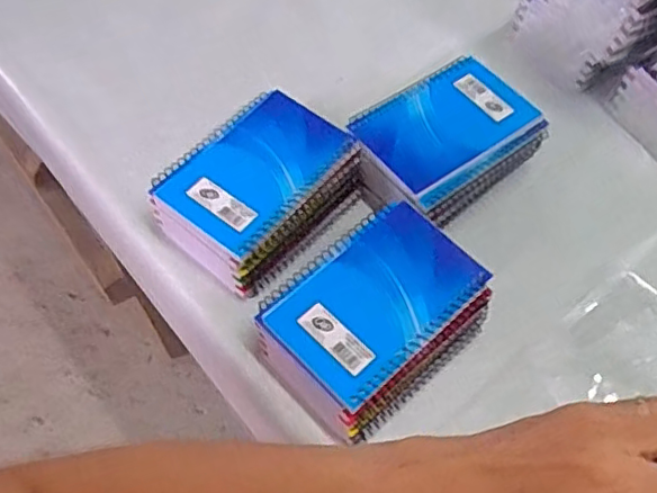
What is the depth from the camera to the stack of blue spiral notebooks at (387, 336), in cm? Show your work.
Edge pixels: (293, 395), (453, 241)
Actual span across the line of sight ≈ 15.0 cm
Span in pixels = √((453 − 293)² + (395 − 241)²) = 222 px
Focal length ≈ 660 px
Distance from the camera = focal length × actual span ÷ span in pixels = 660 × 15.0 ÷ 222 = 44.6 cm
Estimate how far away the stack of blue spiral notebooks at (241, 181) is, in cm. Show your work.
Edge pixels: (191, 257), (328, 120)
Actual span across the line of sight ≈ 14.6 cm
Span in pixels = √((328 − 191)² + (257 − 120)²) = 194 px
Distance from the camera = focal length × actual span ÷ span in pixels = 660 × 14.6 ÷ 194 = 49.7 cm
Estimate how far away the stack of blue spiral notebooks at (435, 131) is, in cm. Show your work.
Edge pixels: (388, 180), (508, 84)
Actual span across the line of sight ≈ 12.2 cm
Span in pixels = √((508 − 388)² + (180 − 84)²) = 154 px
Distance from the camera = focal length × actual span ÷ span in pixels = 660 × 12.2 ÷ 154 = 52.3 cm
